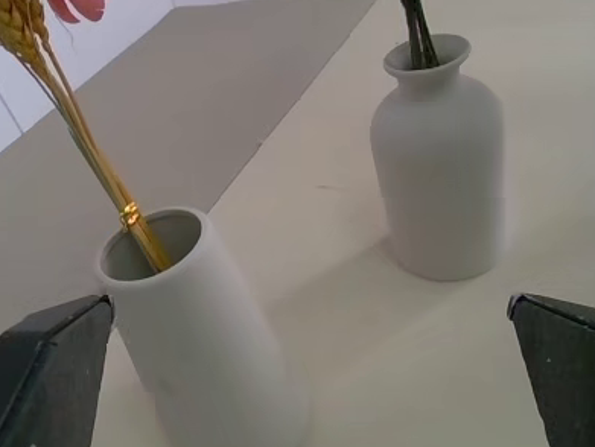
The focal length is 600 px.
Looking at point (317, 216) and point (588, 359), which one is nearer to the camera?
point (588, 359)

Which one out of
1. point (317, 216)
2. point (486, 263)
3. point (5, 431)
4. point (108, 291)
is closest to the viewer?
point (5, 431)

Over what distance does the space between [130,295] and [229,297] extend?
1.76 inches

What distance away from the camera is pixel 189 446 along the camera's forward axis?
28.7 centimetres

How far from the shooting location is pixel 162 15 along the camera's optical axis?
1030 millimetres

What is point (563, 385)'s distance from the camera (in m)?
0.088

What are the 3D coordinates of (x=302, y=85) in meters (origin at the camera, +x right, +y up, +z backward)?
(0.004, 0.150, -0.671)

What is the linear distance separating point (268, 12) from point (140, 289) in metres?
0.748

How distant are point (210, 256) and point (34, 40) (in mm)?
111

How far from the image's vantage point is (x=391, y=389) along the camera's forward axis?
0.329 meters

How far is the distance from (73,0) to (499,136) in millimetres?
231

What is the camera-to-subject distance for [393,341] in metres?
0.356

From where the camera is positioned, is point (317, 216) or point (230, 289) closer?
point (230, 289)

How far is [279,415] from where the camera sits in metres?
0.294

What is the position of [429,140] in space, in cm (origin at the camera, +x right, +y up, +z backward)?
(7.0, 4.4, -33.1)

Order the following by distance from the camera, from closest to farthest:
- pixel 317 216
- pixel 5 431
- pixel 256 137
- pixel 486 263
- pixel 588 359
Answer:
1. pixel 5 431
2. pixel 588 359
3. pixel 486 263
4. pixel 317 216
5. pixel 256 137

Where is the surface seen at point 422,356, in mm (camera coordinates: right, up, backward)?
(71, -76, -343)

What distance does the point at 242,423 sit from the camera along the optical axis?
28.0cm

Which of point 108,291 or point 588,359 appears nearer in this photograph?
point 588,359

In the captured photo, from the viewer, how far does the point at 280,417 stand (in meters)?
0.295

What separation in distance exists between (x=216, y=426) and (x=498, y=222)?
210mm

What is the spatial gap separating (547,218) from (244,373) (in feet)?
0.802

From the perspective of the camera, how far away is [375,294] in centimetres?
39.1
